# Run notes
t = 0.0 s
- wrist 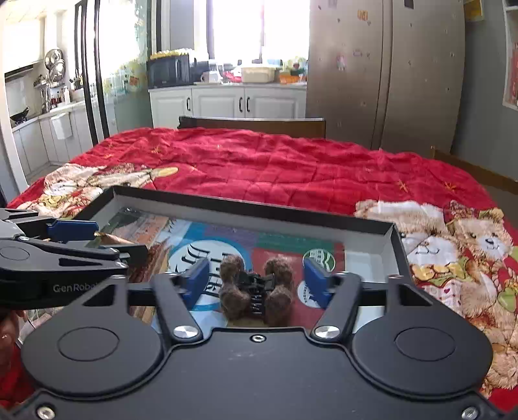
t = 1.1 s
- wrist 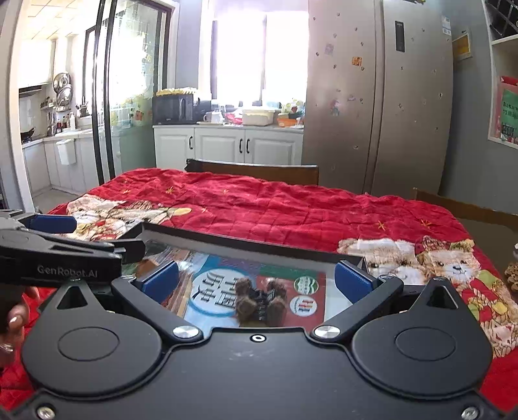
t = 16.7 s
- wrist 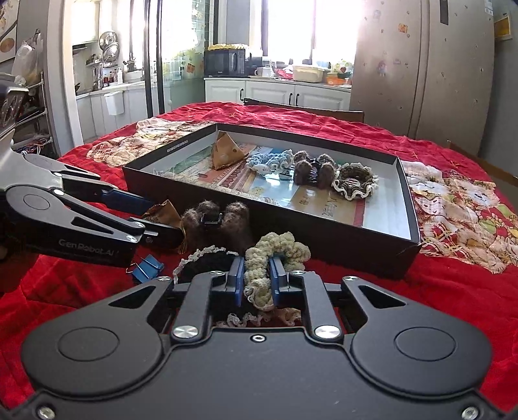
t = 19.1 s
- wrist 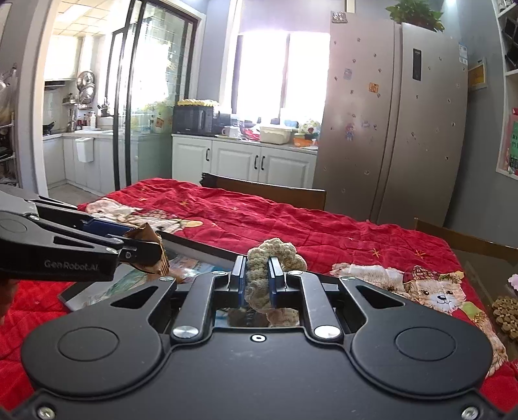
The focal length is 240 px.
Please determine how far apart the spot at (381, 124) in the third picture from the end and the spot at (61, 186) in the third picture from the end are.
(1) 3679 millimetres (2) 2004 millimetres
1
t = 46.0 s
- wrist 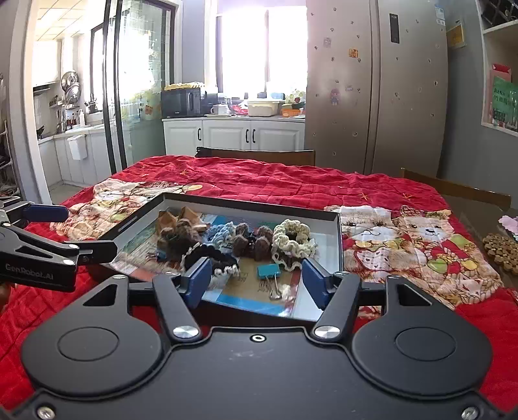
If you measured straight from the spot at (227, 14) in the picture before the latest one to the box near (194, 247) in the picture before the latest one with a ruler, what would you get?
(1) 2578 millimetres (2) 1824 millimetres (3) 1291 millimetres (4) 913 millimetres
1
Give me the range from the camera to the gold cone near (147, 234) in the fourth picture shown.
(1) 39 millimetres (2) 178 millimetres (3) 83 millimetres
2
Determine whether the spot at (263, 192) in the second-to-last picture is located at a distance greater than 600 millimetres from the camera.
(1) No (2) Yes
2
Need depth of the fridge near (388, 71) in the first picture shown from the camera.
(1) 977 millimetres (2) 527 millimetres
1
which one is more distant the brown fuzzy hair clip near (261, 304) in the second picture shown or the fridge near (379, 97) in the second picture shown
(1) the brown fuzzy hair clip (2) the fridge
2
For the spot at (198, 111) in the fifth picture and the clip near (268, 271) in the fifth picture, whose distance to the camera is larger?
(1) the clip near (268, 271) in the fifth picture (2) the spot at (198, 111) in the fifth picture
2
